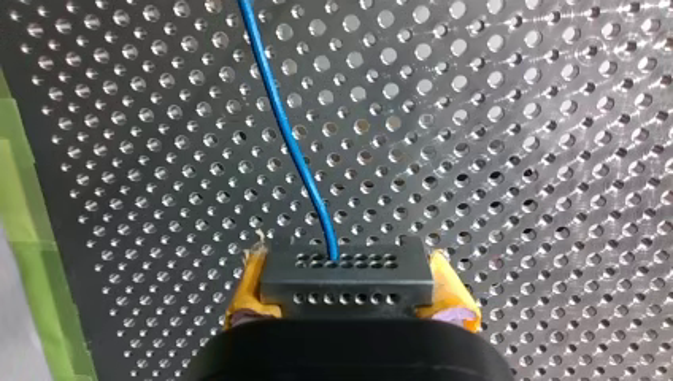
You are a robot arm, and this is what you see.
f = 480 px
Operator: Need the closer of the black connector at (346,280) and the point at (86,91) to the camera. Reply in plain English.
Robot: The black connector at (346,280) and the point at (86,91) differ in depth, and the closer of them is the black connector at (346,280).
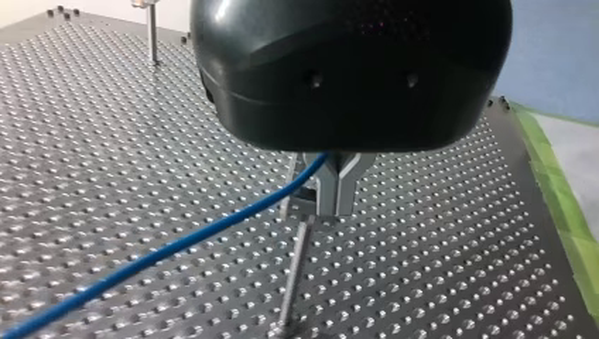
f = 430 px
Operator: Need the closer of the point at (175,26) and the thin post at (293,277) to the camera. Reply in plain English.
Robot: The point at (175,26) and the thin post at (293,277) differ in depth, and the closer of them is the thin post at (293,277).
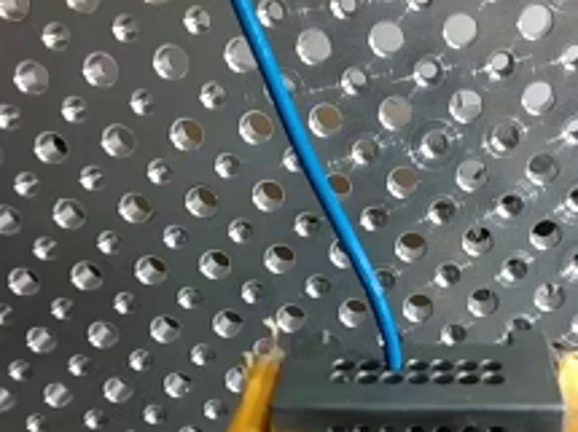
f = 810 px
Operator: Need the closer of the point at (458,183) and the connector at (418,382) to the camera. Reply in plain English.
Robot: The point at (458,183) and the connector at (418,382) differ in depth, and the closer of them is the connector at (418,382).
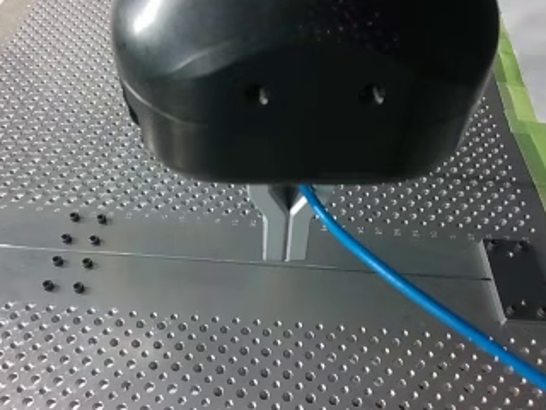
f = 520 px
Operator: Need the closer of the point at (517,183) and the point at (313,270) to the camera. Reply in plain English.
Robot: The point at (517,183) and the point at (313,270) differ in depth, and the closer of them is the point at (313,270).
